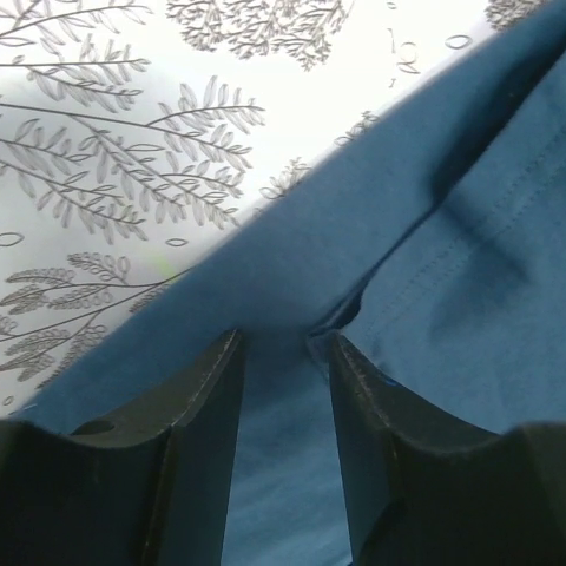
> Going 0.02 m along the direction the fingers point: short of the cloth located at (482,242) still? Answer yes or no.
Yes.
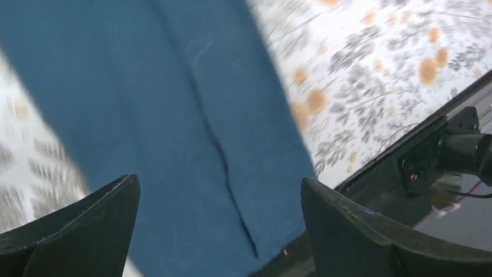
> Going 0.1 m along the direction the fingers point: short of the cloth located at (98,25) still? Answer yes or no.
Yes.
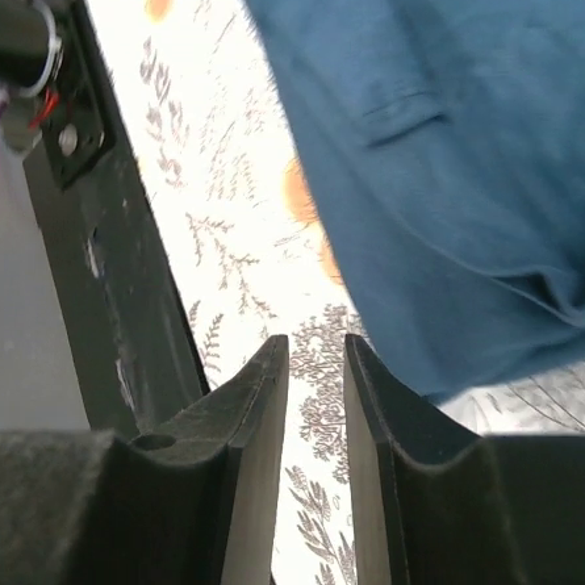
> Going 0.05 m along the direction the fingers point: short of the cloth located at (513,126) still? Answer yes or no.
Yes.
